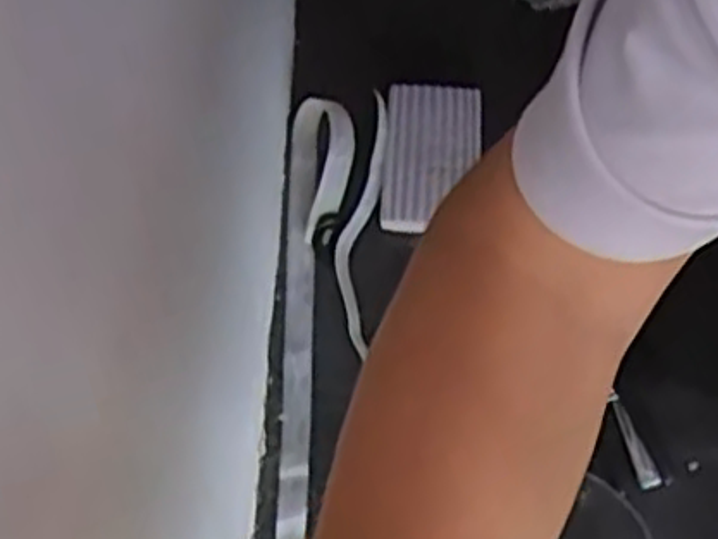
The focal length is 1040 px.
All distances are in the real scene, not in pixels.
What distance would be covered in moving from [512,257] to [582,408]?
58 mm

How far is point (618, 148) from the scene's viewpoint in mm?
285

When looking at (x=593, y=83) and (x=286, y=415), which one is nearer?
(x=593, y=83)

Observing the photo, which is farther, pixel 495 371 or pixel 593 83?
pixel 495 371

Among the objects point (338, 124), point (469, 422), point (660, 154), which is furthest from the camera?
point (338, 124)

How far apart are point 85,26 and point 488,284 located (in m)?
0.18

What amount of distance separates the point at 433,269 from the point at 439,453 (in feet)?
0.21

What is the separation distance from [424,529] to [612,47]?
155 millimetres

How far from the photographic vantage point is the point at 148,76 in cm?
45.7

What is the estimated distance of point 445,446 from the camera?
1.069 ft

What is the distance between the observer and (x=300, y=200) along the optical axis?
2.508 feet

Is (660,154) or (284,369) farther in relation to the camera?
(284,369)

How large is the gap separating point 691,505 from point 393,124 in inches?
13.65

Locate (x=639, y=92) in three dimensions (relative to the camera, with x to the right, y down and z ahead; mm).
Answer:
(77, -48, 279)

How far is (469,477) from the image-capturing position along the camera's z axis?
1.070ft

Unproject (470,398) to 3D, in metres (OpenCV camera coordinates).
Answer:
(0.036, 0.041, 0.329)

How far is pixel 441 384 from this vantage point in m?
0.33

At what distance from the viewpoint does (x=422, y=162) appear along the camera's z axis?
74.3 cm

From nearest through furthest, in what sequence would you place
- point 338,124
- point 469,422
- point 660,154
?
point 660,154 → point 469,422 → point 338,124

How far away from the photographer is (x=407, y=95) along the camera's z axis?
75.5 cm

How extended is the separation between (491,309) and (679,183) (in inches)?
2.99

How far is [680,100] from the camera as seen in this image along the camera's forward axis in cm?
27.2

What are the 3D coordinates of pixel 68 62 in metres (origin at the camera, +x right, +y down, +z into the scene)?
(-0.108, -0.077, 0.396)
